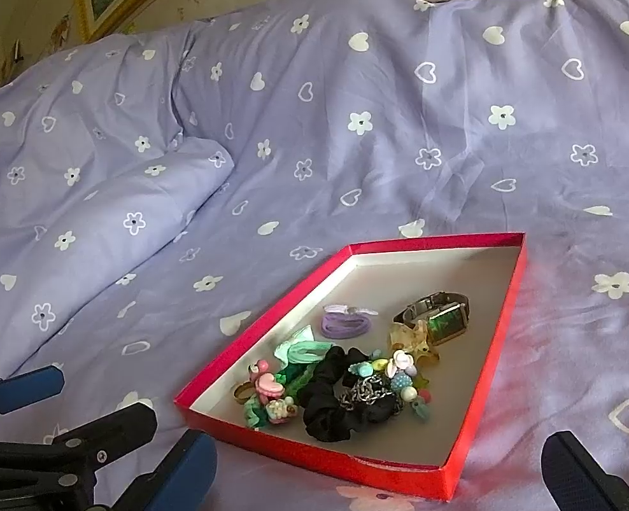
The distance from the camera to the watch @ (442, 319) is 27.3 cm.
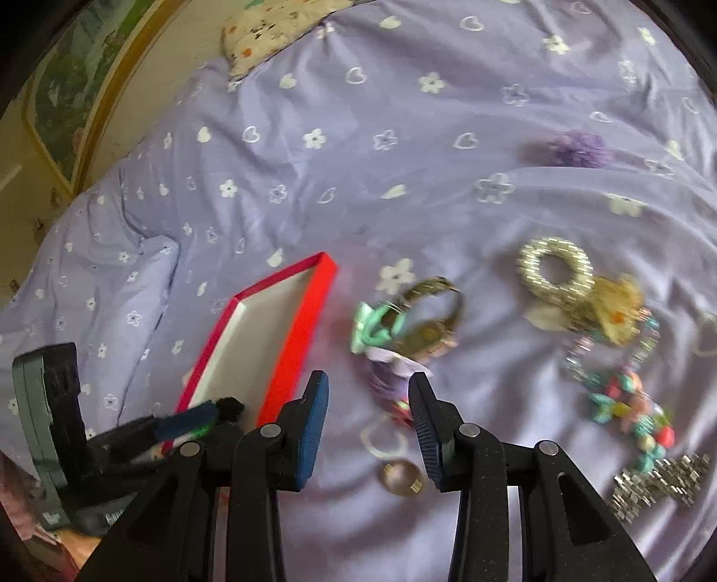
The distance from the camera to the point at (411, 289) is 17.2 cm.
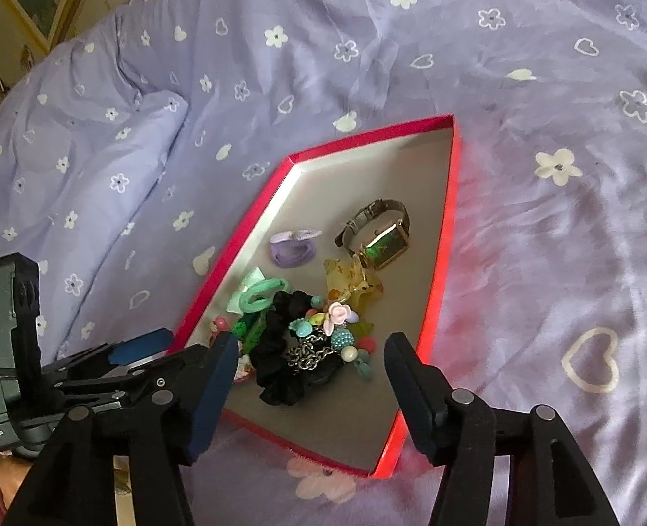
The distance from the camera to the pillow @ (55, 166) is 53.4 cm.
